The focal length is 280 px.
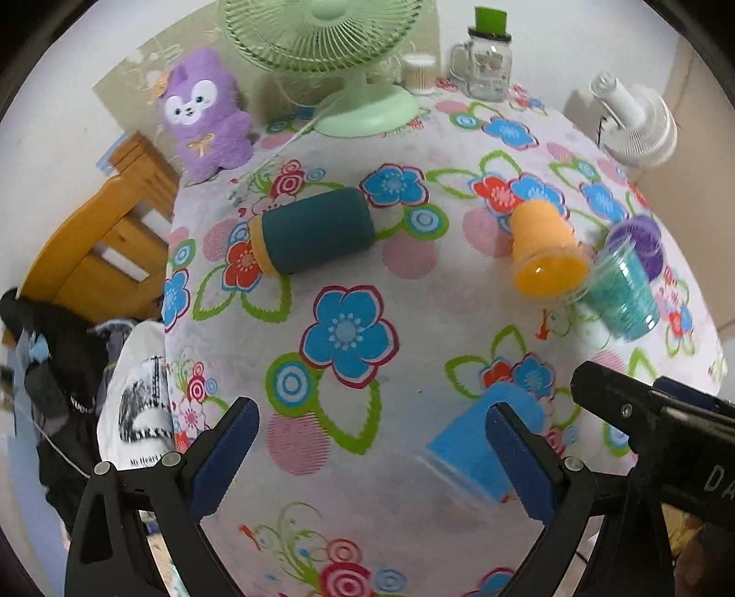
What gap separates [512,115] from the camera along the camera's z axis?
1.081ft

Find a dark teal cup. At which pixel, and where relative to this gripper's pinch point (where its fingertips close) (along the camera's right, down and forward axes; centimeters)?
[317,230], offset (-4.5, -11.2, 10.2)

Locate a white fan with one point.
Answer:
(639,124)

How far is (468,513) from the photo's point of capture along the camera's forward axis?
17.8cm

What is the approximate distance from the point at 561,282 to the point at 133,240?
74.1cm

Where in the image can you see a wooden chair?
(106, 239)

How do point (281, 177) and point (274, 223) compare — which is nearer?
point (274, 223)

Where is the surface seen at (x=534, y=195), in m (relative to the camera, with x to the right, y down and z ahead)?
(0.194, -0.147, 0.268)

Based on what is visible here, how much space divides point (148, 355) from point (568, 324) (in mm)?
645

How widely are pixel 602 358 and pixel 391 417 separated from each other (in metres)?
0.208

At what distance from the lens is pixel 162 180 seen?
362 millimetres

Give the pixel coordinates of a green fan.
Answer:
[340, 51]

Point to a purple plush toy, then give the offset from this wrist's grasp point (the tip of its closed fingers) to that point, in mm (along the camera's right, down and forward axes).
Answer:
(207, 115), offset (-233, -327, 143)

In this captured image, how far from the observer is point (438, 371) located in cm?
22.3

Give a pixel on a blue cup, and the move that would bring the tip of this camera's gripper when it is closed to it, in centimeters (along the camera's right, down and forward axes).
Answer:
(478,450), offset (8.6, 6.9, 6.4)

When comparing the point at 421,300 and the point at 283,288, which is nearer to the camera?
the point at 421,300

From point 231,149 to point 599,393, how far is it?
48.9 cm

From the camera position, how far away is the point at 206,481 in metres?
0.064

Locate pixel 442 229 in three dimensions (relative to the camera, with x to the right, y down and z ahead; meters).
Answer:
(0.072, -0.091, 0.267)

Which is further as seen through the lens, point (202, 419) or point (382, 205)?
point (382, 205)

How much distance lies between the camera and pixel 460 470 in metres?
0.192

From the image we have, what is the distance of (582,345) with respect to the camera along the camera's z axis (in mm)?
207

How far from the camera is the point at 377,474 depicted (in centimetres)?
20.2
